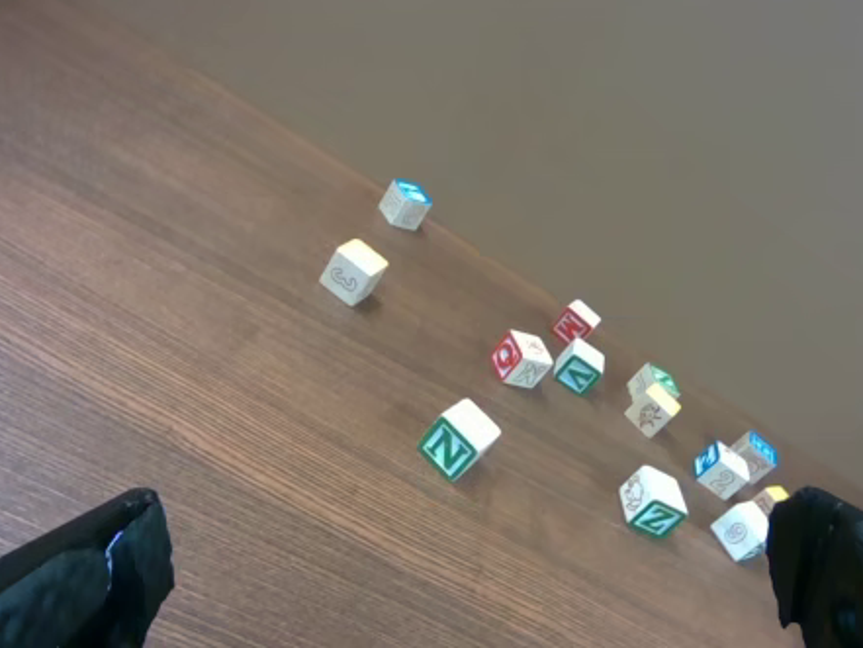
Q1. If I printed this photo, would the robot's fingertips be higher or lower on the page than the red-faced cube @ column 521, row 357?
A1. In the photo, the robot's fingertips appear lower than the red-faced cube @ column 521, row 357.

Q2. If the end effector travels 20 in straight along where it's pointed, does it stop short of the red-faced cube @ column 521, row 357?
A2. No

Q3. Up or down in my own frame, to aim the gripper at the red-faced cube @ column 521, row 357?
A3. You'd move down.

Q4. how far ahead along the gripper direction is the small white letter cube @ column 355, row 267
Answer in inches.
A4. 12.4 in forward.

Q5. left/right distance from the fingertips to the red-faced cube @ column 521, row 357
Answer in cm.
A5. Something like 2.8 cm right.

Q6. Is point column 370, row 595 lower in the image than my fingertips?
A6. Yes.

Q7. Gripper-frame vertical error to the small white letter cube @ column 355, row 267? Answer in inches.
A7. Shift 3.7 in down.

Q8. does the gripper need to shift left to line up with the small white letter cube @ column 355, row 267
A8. Yes

